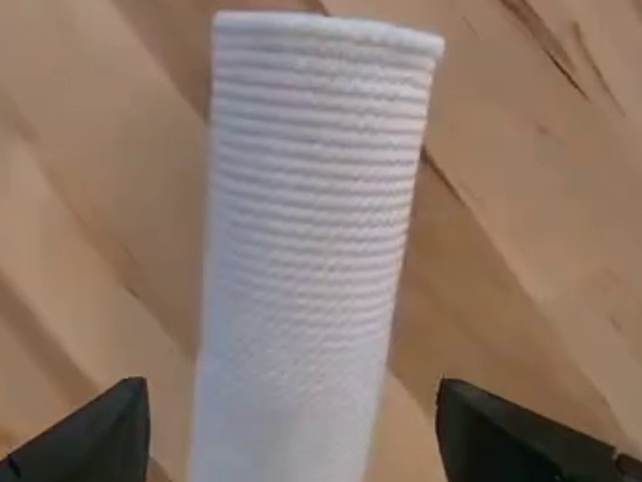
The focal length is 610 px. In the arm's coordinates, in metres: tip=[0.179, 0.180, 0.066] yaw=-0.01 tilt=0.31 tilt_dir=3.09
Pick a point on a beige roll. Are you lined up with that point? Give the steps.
Beige roll: pixel (300, 296)
Spot straight below the gripper: (346, 311)
Offset right in the image ≈ -0.011 m
Offset up in the image ≈ 0.004 m
Image right, in the arm's axes = (cos(yaw), sin(yaw)) = (cos(-0.01), sin(-0.01)) = (1.000, -0.010)
Image up, in the arm's axes = (-sin(yaw), cos(yaw)) = (0.010, 1.000)
Move = offset right × image right + offset up × image up = -0.011 × (1.000, -0.010) + 0.004 × (0.010, 1.000) = (-0.011, 0.004) m
New position = tip + move = (0.179, 0.180) + (-0.011, 0.004) = (0.168, 0.184) m
Distance to move = √((-0.011)² + 0.004²) = 0.012 m
Lined up (within 0.02 m)? 0.012 < 0.02, so yes
